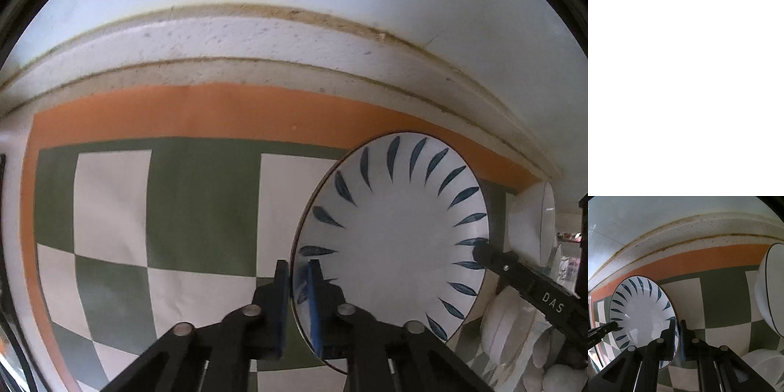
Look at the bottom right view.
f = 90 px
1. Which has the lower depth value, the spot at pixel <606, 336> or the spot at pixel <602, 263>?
The spot at pixel <602, 263>
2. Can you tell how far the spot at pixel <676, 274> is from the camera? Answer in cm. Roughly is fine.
15 cm
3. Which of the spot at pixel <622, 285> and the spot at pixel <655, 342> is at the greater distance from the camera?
The spot at pixel <622, 285>
